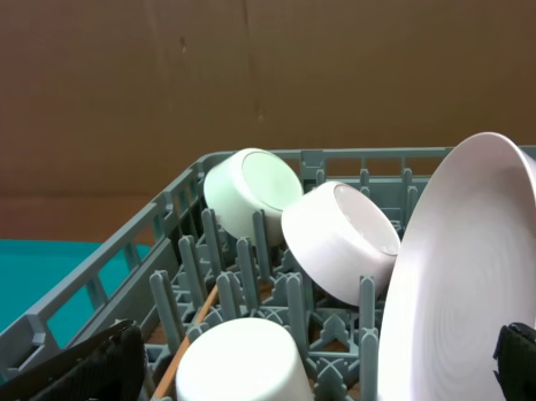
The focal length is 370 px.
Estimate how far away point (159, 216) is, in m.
0.382
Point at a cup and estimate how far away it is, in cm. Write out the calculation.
Pixel: (238, 368)
Edge pixels: (180, 365), (301, 365)
Apparent size = 301 − 180 = 121 px
Real size ≈ 5.4 cm
Depth = focal length × real size ÷ apparent size = 370 × 5.4 ÷ 121 = 16.5 cm
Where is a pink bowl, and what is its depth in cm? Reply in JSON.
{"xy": [342, 243], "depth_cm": 28.8}
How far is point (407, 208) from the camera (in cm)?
48.0
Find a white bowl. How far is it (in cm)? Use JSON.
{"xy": [250, 190], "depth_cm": 38.3}
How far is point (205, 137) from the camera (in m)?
0.606
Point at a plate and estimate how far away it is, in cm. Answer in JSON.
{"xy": [480, 288], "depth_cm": 20.9}
